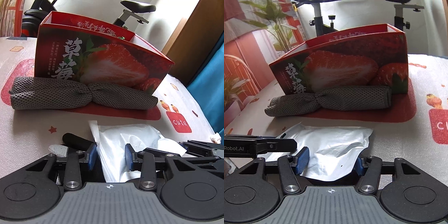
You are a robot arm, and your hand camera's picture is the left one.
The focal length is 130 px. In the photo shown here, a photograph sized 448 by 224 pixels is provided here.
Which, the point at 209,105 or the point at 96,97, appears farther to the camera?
the point at 209,105

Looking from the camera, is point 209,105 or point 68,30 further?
point 209,105

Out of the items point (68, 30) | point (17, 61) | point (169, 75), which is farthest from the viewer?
point (169, 75)

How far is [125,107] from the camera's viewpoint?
27.7 centimetres

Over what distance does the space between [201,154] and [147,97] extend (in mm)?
173

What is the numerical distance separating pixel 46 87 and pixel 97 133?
0.113 metres

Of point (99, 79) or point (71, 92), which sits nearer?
point (71, 92)

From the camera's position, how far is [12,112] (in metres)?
0.168

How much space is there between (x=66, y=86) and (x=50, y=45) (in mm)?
77

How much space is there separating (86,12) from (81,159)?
1191 millimetres

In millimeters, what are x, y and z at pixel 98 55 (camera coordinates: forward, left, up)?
(215, 24, 100)

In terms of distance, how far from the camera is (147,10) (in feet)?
2.049

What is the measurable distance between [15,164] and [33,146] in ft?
0.129

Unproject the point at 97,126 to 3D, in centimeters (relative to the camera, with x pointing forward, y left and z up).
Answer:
(20.7, 2.4, -2.4)

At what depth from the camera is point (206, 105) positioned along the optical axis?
51.5 cm

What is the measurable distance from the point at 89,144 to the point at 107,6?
3.847 ft

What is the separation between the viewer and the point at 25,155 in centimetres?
13.9

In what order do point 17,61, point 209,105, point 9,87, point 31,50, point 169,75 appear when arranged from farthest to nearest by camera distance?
1. point 169,75
2. point 209,105
3. point 31,50
4. point 17,61
5. point 9,87

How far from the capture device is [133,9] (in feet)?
2.188

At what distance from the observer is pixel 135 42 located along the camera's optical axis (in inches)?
16.05

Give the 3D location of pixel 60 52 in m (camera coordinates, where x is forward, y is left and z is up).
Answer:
(0.185, 0.085, 0.099)

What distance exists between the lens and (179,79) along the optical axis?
797 mm

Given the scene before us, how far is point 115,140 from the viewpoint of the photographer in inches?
7.41
